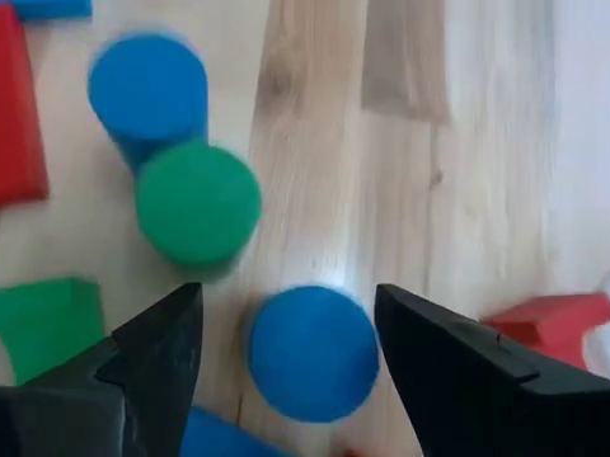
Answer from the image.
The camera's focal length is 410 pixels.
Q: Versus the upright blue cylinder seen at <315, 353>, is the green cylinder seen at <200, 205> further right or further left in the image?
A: left
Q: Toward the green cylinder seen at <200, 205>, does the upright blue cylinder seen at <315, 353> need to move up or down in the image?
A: up
